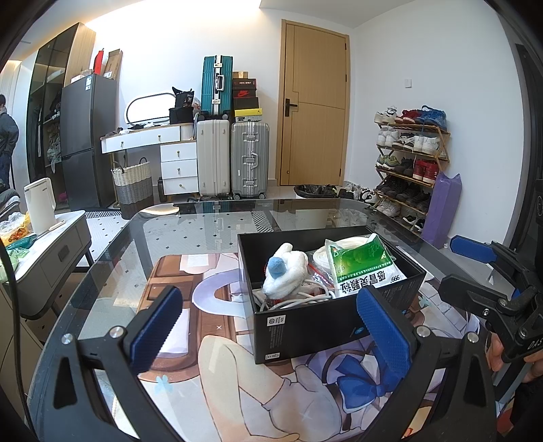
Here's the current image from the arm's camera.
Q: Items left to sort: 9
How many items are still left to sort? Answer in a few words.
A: 9 items
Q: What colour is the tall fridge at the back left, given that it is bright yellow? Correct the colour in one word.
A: Grey
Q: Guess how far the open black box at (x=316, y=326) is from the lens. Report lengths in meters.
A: I'd estimate 0.15 m.
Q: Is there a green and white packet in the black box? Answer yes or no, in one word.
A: Yes
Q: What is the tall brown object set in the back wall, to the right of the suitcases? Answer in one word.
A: Door
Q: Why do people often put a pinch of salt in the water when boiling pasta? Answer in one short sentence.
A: Salt gives the pasta more flavour as it cooks.
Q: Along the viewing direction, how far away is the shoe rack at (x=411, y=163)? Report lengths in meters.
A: Approximately 1.33 m.
